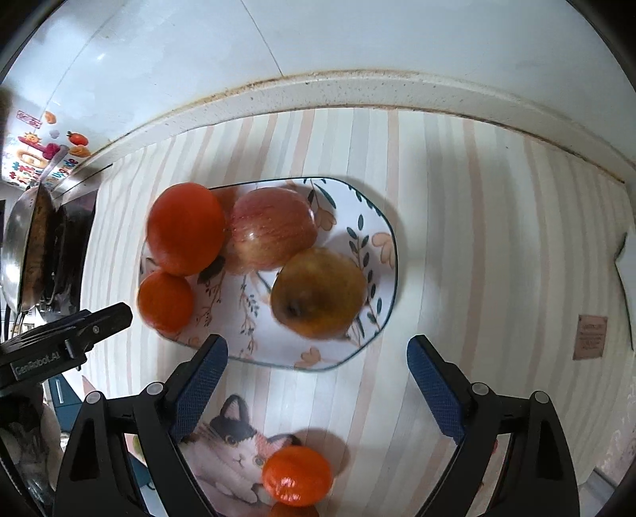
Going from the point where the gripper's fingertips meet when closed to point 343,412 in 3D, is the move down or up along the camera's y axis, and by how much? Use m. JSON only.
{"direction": "down", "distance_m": 0.089}

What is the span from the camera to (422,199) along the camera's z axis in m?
0.20

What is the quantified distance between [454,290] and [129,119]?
19.48 inches

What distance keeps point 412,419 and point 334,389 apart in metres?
0.08

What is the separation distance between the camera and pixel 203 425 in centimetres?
22.2

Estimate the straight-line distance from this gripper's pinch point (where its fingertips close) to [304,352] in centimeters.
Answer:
6.7

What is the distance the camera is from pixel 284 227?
162 mm

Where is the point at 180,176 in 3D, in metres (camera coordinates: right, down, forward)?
(-0.182, -0.126, 0.279)

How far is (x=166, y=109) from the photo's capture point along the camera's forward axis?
9.77 inches

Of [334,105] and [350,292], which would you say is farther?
[334,105]

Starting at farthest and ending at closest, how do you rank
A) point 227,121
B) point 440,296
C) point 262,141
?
1. point 227,121
2. point 262,141
3. point 440,296

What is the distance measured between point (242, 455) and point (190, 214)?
25.2 centimetres

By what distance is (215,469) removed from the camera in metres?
0.21

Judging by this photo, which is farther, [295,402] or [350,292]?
[295,402]

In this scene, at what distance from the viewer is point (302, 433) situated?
7.72 inches

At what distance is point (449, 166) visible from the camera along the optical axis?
7.75 inches

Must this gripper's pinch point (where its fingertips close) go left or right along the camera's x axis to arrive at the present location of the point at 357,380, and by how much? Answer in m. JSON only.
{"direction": "right", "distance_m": 0.034}

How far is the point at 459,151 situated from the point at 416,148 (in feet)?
0.15

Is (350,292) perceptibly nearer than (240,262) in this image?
Yes

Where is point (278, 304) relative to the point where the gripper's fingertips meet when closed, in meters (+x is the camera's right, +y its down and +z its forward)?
(-0.024, -0.015, 0.020)

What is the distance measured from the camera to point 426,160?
0.20 meters

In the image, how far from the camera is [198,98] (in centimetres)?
23.6

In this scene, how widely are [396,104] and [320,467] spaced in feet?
1.19

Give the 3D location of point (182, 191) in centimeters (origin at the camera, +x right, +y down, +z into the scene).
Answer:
(-11.1, -6.5, 17.7)

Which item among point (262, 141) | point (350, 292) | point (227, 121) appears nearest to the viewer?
point (350, 292)

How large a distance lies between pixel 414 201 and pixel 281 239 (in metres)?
0.12

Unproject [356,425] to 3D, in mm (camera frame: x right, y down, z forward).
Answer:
(36, 139, 186)
